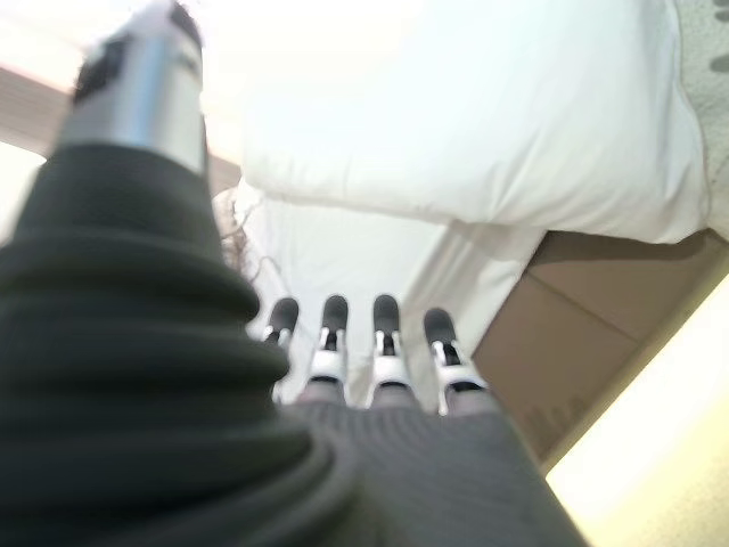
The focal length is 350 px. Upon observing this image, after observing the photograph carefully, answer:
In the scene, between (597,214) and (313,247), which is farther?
(313,247)

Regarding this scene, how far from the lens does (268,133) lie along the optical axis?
3.022 ft

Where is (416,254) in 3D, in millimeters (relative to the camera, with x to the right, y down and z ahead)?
(120, 5, 563)

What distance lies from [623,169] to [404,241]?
28.8cm

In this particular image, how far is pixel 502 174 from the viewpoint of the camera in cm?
42.0

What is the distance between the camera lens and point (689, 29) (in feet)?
1.197

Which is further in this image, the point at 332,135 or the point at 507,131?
the point at 332,135

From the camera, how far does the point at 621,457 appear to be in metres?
0.538

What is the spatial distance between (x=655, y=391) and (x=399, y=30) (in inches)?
25.47

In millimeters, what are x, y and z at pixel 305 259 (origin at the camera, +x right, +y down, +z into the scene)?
(-84, 19, 857)

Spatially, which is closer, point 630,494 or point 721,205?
point 721,205

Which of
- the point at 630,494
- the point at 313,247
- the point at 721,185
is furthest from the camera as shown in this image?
the point at 313,247

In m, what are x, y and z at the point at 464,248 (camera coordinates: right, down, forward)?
(0.191, -0.004, 0.553)

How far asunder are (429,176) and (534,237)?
0.197 meters

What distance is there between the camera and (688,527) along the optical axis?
478 millimetres

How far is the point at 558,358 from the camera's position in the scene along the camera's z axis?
0.507 meters

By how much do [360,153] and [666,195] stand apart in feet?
1.292

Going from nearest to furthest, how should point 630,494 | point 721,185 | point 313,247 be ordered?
point 721,185, point 630,494, point 313,247

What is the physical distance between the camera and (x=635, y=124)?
1.184 ft

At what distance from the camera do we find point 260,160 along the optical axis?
94.7cm

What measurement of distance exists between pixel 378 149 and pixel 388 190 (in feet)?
0.236

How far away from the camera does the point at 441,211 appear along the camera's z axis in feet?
1.591

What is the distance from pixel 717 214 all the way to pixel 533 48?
0.265 meters
